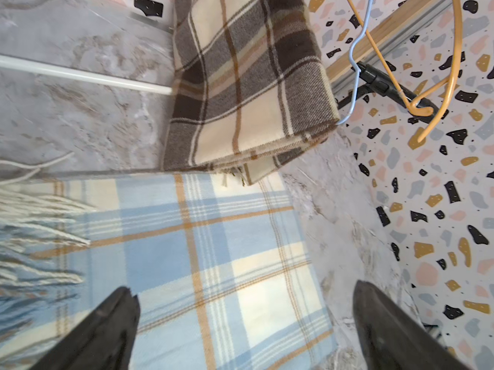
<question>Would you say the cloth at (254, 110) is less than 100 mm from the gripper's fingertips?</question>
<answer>no</answer>
